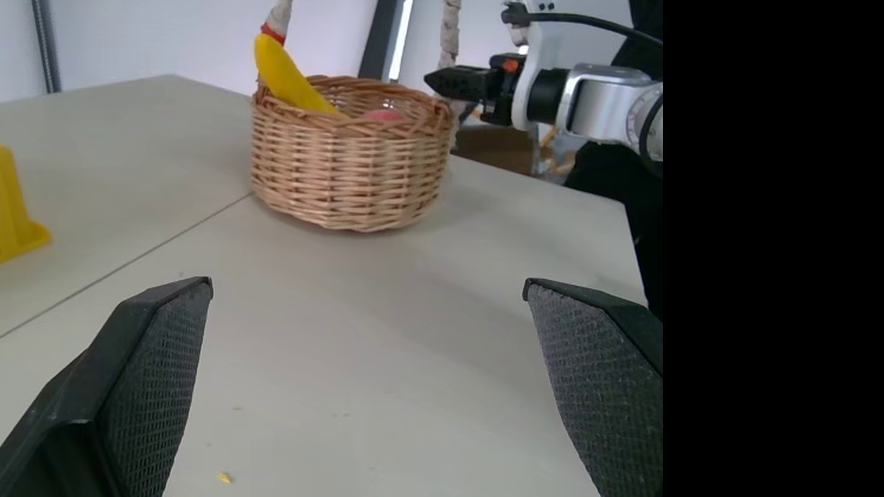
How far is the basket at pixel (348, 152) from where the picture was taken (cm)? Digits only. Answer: 37.4
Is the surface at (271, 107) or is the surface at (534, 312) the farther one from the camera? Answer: surface at (271, 107)
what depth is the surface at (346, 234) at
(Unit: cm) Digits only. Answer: 43.2
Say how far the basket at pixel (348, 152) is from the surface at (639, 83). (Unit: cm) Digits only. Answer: 22.5
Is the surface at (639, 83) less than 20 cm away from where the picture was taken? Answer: no
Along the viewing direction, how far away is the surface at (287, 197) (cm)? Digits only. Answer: 41.4
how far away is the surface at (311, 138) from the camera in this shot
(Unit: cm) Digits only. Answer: 38.0
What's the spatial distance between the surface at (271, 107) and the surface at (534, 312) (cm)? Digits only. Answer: 34.3
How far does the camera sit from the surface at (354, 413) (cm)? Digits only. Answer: 25.5
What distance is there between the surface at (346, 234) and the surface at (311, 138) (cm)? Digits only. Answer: 9.7
